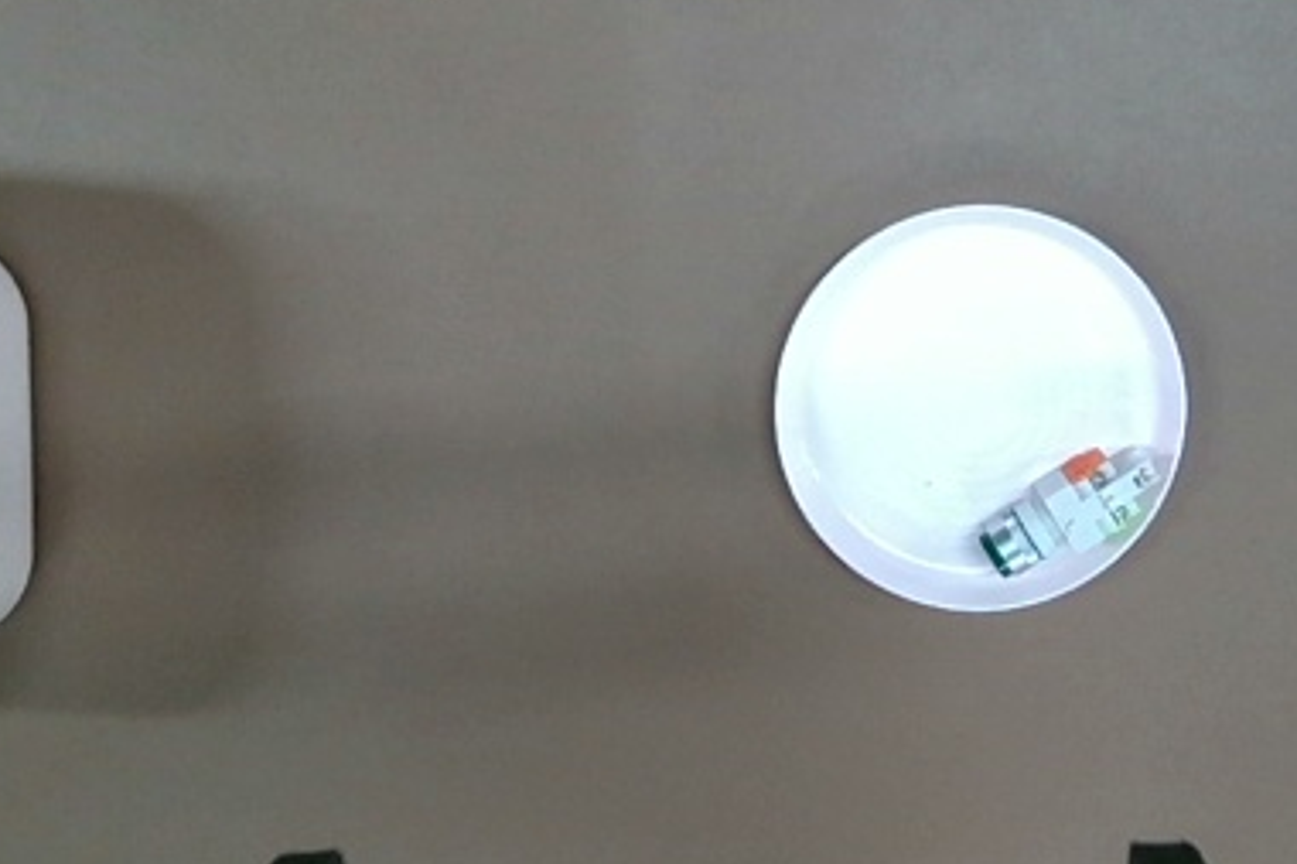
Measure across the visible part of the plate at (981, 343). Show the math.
True span ~ 18.6 cm
Edges: (776, 408), (1186, 408)
Apparent span = 1186 - 776 = 410 px
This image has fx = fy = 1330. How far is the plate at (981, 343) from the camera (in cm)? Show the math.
Distance = focal length * true span / apparent span = 1330 * 18.6 / 410 = 60.3 cm
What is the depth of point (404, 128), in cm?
60.6
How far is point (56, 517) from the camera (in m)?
0.634
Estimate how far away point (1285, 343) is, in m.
0.606
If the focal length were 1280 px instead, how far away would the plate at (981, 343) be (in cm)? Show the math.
Distance = focal length * true span / apparent span = 1280 * 18.6 / 410 = 58.1 cm
